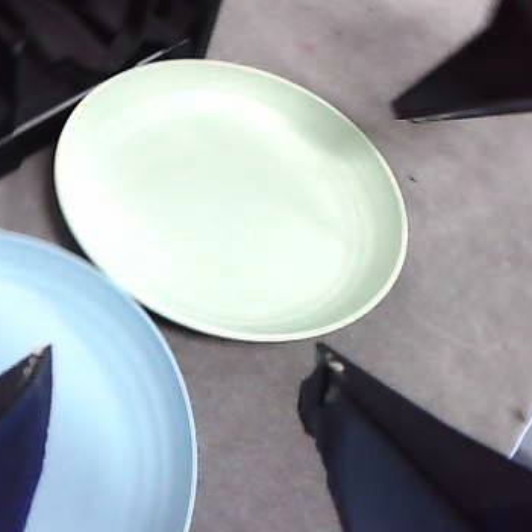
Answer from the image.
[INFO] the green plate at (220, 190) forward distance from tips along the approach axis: 27.3 cm.
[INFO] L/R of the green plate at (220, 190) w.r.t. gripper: Right.
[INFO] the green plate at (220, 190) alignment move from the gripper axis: 2.2 cm to the right, then 4.8 cm down.
